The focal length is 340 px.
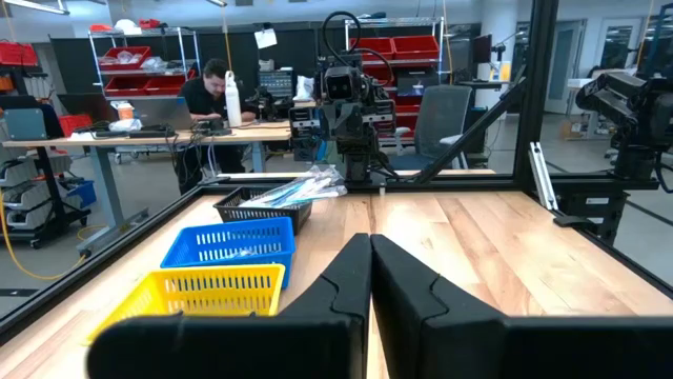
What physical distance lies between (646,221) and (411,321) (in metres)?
3.223

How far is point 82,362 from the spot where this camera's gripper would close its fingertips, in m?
0.364

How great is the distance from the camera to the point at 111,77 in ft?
12.698

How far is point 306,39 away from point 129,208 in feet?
8.483

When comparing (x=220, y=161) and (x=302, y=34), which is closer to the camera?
(x=220, y=161)

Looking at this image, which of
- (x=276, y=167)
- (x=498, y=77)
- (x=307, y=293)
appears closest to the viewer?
(x=307, y=293)

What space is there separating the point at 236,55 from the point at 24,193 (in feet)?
8.036

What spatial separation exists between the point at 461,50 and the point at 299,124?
383.2 cm

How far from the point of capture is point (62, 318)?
388 mm

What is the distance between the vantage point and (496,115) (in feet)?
2.364

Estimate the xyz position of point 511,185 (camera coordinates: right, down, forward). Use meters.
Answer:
(0.382, -0.016, 0.753)

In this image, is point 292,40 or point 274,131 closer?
point 274,131

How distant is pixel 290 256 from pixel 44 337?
0.271 metres

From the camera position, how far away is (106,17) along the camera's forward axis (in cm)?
393.9

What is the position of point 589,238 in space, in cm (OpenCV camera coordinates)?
(39.3, 7.1, 53.0)

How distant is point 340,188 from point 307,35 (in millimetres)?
3772

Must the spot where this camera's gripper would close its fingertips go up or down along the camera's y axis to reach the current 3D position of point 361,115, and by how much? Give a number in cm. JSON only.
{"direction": "up", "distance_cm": 15.0}

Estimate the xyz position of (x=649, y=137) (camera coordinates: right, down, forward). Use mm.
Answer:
(617, -111, 671)

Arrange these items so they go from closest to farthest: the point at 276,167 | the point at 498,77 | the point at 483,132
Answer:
the point at 483,132
the point at 276,167
the point at 498,77

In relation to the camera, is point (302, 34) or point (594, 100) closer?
point (594, 100)

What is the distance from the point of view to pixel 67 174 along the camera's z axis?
321.1cm

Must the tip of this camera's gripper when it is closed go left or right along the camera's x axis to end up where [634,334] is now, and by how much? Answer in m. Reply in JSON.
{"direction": "right", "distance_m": 0.020}

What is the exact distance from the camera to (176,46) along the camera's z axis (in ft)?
12.785

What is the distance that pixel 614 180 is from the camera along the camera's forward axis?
2.388 feet

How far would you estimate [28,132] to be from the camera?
2212mm

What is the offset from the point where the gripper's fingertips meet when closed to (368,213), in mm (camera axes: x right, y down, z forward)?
(46, 20, 548)

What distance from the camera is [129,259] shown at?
516 millimetres
